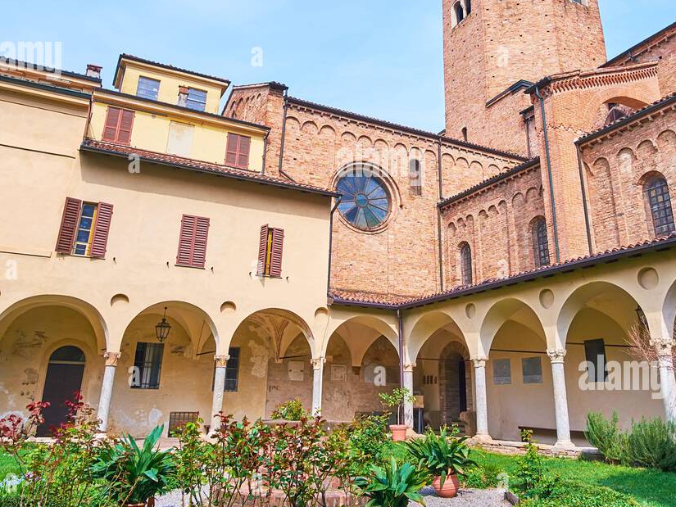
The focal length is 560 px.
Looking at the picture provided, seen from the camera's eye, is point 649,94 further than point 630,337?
Yes

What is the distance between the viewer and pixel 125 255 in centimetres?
1566

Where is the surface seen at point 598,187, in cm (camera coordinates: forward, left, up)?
(1773, -867, 220)

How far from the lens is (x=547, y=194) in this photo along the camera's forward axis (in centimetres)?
1845

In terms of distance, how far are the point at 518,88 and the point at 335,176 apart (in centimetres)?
1070

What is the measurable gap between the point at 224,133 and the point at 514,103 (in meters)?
14.6

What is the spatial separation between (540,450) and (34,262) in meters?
13.6

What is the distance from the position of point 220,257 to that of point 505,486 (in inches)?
390

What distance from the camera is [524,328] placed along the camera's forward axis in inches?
774

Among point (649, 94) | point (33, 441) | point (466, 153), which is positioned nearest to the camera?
point (33, 441)

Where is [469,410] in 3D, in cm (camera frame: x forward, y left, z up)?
(2046, -483, -567)

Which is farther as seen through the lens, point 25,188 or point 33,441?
point 25,188

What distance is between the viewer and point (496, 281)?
1505cm

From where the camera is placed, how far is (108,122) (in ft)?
59.4

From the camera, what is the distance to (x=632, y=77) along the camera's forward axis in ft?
67.9

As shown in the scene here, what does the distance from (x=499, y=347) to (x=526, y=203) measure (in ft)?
17.9

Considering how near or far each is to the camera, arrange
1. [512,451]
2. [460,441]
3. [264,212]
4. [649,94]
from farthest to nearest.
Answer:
[649,94] > [264,212] > [512,451] > [460,441]

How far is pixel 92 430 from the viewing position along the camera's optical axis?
7.72 metres

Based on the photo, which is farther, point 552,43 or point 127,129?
point 552,43

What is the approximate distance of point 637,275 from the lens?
11888mm

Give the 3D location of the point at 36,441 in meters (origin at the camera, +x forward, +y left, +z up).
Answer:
(13.02, 6.49, -4.01)

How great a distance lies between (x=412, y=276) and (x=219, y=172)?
968 cm

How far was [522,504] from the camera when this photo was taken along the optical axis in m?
8.24
